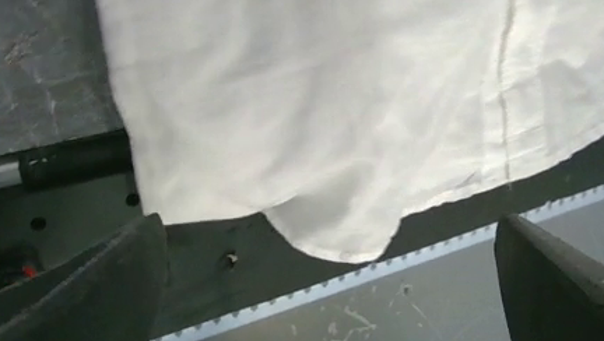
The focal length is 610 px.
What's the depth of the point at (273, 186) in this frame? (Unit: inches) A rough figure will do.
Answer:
11 in
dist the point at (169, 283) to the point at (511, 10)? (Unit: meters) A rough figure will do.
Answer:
0.23 m
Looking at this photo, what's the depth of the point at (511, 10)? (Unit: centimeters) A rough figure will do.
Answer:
31 cm
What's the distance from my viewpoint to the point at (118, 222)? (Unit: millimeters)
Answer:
283 mm
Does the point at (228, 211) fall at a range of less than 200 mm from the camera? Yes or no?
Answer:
no
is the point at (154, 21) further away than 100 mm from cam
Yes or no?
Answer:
yes
